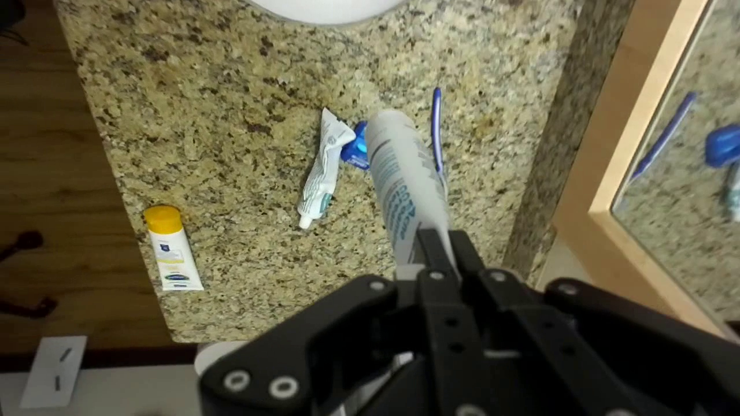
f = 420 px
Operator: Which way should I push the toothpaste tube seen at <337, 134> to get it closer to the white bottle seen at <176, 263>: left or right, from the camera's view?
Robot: left
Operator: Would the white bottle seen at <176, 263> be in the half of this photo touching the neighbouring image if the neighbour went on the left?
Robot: yes
